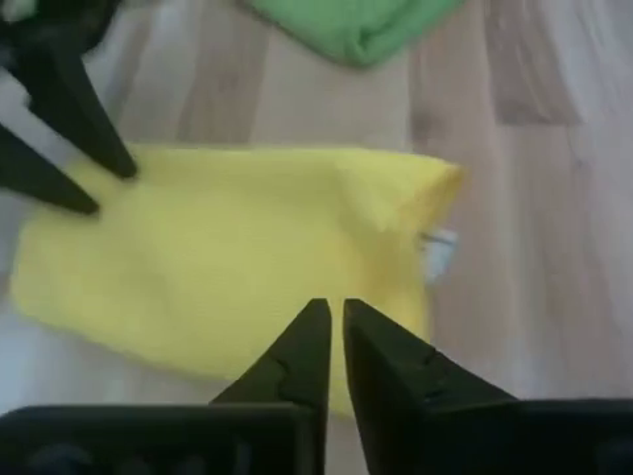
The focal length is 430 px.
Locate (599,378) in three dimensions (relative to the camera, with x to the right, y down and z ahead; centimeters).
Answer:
(11.2, 5.6, 17.3)

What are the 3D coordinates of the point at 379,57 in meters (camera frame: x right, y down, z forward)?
(0.037, -0.108, 0.257)

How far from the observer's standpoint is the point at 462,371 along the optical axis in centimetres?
6.8

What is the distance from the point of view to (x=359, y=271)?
181 mm

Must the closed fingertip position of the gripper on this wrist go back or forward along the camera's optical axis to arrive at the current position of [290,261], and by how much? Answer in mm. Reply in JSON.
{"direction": "forward", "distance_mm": 82}

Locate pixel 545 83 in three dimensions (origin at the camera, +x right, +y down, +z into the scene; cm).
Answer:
(12.3, -8.3, 23.7)

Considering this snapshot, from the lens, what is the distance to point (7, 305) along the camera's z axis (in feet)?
0.714

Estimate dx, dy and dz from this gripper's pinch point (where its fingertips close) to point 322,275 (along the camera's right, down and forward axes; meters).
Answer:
(-0.003, -0.003, 0.076)

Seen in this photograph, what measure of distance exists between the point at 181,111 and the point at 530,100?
0.201 metres

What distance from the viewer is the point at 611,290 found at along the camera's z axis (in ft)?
0.612

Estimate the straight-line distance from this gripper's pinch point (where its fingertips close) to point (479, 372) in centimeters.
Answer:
10.0

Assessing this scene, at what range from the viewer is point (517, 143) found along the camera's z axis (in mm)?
223

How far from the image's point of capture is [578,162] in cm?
21.4

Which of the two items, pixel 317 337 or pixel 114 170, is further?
pixel 114 170

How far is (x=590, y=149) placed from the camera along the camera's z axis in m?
0.216

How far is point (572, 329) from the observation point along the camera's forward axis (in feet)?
0.597

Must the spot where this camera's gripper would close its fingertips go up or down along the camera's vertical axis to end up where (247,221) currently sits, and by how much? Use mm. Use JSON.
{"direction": "up", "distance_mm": 27}

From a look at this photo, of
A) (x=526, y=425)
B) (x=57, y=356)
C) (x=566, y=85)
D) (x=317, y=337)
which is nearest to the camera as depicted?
(x=526, y=425)

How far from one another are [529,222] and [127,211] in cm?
19.6

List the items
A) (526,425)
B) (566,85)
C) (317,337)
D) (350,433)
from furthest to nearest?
(566,85)
(350,433)
(317,337)
(526,425)

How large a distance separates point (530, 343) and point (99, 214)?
0.211 meters

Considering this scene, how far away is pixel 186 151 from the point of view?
0.220 metres

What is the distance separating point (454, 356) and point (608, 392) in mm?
58

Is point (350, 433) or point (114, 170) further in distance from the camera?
point (114, 170)

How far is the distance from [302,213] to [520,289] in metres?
0.101

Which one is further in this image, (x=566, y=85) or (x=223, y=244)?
(x=566, y=85)

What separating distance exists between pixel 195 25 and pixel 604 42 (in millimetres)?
254
